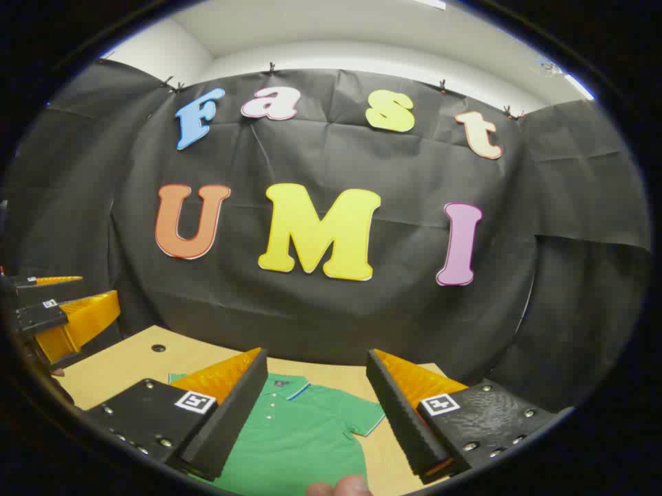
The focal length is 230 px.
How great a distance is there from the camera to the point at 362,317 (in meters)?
0.670

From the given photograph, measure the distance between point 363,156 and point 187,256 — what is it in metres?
0.727

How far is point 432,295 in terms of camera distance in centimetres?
66.8

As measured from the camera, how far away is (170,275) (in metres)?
0.638

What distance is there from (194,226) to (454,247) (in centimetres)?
88.5

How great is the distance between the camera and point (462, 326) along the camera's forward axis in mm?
672

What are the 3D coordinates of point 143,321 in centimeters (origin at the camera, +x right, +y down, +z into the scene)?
(-77.3, 34.2, 62.7)

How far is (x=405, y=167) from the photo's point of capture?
0.716 metres

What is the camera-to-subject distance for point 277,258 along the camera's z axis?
26.41 inches

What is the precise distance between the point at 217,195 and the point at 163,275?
0.386 metres

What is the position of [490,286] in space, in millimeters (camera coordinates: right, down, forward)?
(603, 159, 668)

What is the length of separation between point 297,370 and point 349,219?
0.572 meters

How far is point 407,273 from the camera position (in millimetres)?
669

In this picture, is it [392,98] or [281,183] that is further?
[392,98]

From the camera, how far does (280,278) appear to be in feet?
2.187

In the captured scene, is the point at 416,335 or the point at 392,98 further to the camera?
the point at 392,98
